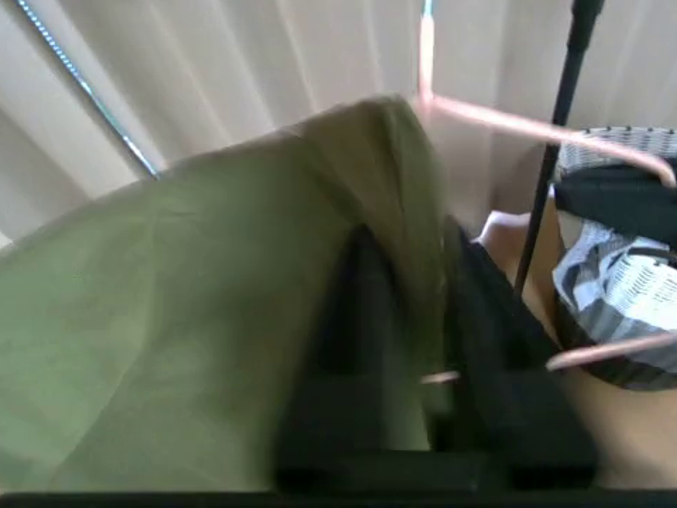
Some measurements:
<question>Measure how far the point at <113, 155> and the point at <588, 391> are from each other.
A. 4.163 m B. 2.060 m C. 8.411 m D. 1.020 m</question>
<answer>D</answer>
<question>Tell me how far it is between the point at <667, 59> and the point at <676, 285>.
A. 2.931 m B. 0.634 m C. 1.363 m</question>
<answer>B</answer>
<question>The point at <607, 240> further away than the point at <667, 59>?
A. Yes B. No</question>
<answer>B</answer>
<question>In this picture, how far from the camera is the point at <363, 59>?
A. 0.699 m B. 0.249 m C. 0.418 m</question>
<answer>A</answer>
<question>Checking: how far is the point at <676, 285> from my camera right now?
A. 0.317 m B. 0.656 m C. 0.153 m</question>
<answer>B</answer>
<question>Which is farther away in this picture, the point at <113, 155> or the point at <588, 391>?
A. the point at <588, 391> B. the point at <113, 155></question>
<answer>A</answer>
